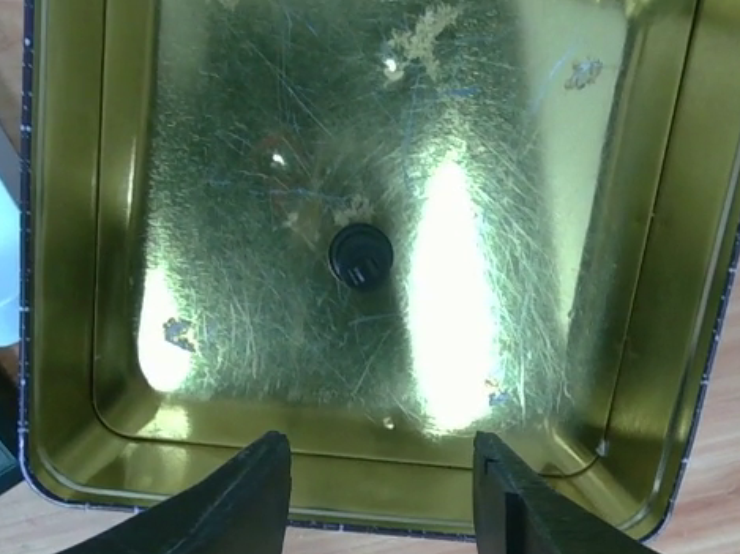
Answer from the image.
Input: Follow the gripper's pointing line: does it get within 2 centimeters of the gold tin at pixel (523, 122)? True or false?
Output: False.
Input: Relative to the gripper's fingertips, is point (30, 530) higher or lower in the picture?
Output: Lower.
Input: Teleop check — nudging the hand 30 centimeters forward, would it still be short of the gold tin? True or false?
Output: False.
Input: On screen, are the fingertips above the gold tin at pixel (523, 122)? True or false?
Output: False.
